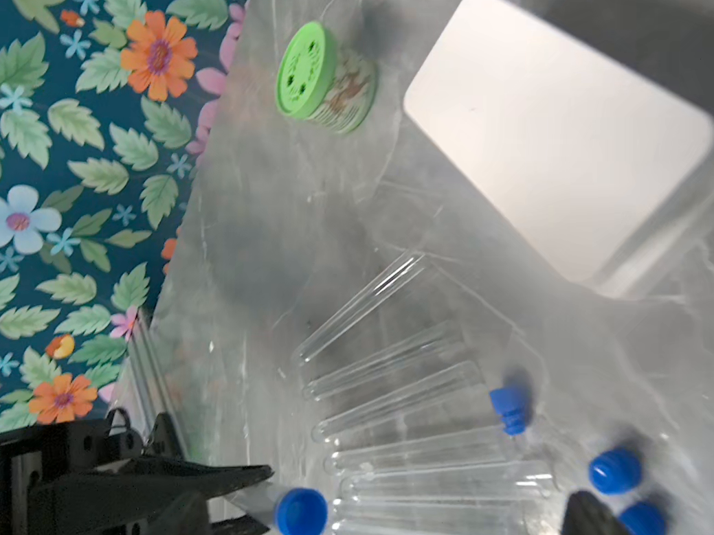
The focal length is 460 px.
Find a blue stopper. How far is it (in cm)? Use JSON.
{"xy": [302, 507], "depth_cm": 16.4}
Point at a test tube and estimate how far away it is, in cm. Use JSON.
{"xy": [512, 479], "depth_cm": 22.6}
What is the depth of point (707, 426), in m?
0.173
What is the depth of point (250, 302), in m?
0.458
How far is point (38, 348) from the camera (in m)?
0.690
